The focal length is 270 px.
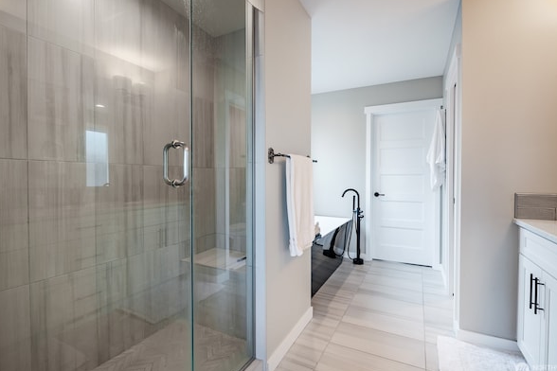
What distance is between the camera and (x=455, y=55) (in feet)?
7.09

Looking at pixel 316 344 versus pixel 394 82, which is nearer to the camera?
pixel 316 344

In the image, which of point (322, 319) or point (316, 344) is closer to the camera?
point (316, 344)

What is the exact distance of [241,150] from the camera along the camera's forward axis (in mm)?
1670

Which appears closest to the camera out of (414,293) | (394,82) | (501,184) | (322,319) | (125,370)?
(125,370)

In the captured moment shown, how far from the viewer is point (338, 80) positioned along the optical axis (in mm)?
3667

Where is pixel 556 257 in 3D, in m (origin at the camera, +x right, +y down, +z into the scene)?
(1.36, 0.35, 1.31)

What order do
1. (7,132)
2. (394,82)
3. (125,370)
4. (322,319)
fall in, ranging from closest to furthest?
(7,132) < (125,370) < (322,319) < (394,82)

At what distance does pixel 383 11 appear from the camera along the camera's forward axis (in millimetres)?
2149

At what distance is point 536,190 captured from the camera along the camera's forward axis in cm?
177

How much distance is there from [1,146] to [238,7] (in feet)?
4.46

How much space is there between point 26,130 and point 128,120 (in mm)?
485

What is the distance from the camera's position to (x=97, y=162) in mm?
1495

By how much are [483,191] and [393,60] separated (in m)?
1.85

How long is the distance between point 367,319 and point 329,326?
0.35 metres

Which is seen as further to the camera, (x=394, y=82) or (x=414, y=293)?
(x=394, y=82)

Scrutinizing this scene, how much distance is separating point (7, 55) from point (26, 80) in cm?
11

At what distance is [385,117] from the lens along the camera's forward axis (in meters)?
3.84

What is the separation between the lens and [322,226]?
3.26 metres

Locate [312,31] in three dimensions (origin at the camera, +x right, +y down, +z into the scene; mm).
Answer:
(307, -1402, 2475)

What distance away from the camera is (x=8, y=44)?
1150mm

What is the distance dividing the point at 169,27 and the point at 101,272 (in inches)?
60.8

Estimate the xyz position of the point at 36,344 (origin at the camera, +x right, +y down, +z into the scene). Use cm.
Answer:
(-114, 74, 130)
